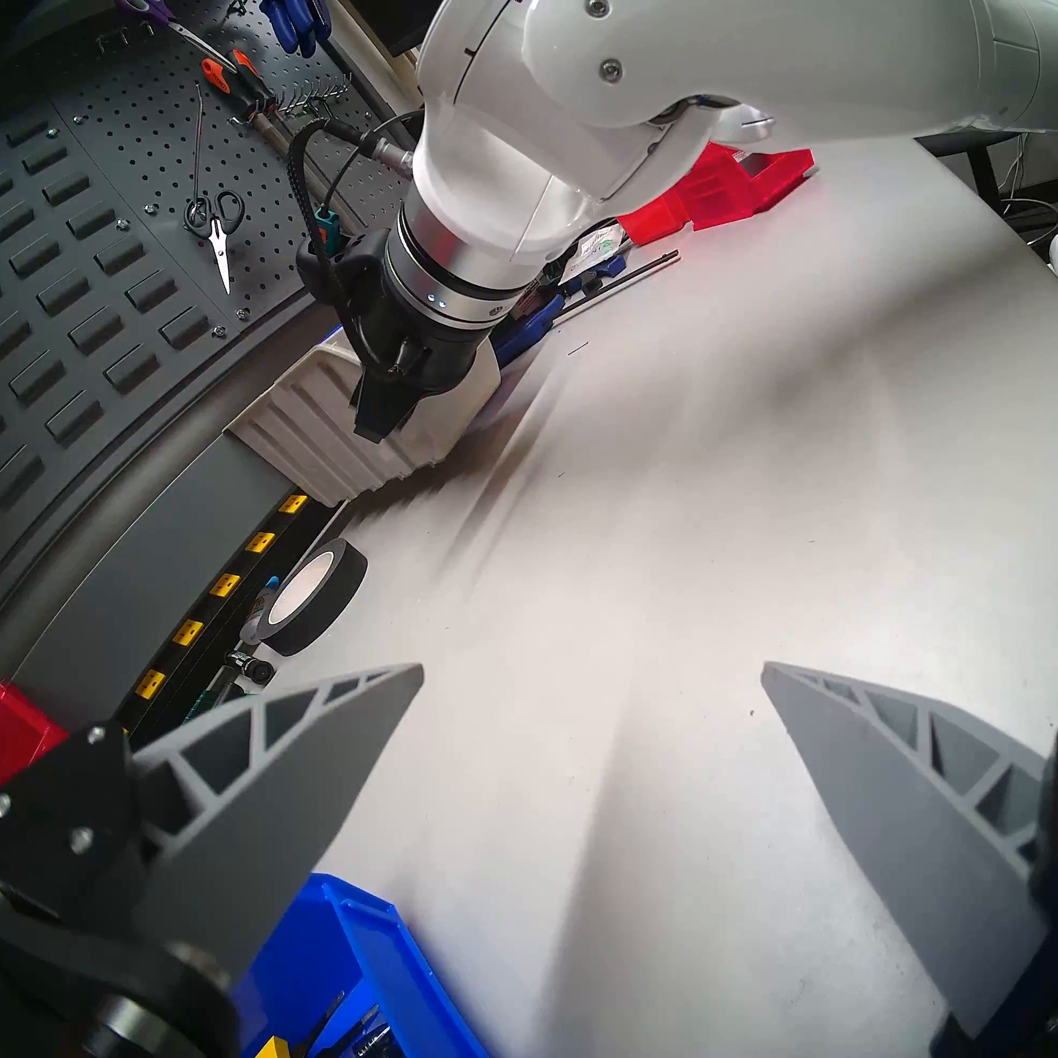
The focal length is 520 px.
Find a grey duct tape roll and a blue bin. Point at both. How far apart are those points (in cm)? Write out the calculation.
Grey duct tape roll: pixel (313, 596), depth: about 39.5 cm
Blue bin: pixel (384, 960), depth: about 13.3 cm
Offset in the image plane: about 17.5 cm
Depth offset = 39.5 - 13.3 = 26.2 cm
Total distance = sqrt(offset in the image plane^2 + depth offset^2) = sqrt(17.5^2 + 26.2^2) = 31.5 cm
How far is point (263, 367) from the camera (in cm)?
53.8
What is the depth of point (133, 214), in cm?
41.6
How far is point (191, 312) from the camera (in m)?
0.462
